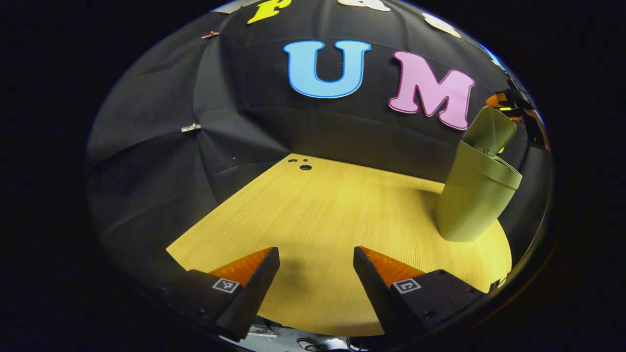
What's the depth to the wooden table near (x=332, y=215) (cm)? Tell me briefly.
From where the picture was taken, the wooden table near (x=332, y=215) is about 43.3 cm away.

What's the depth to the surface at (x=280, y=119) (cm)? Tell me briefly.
From where the picture was taken, the surface at (x=280, y=119) is about 64.5 cm away.

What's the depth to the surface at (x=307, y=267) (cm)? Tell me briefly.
From where the picture was taken, the surface at (x=307, y=267) is about 27.5 cm away.

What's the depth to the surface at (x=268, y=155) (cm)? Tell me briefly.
From where the picture was taken, the surface at (x=268, y=155) is about 78.1 cm away.

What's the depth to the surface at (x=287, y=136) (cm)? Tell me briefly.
From where the picture was taken, the surface at (x=287, y=136) is about 70.2 cm away.

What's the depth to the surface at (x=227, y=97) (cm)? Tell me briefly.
From where the picture was taken, the surface at (x=227, y=97) is about 57.9 cm away.

